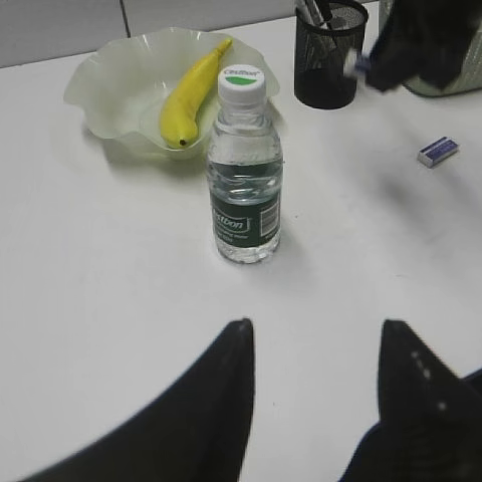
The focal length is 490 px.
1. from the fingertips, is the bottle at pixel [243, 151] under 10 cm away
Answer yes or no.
no
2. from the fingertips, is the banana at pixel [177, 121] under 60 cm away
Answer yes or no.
yes
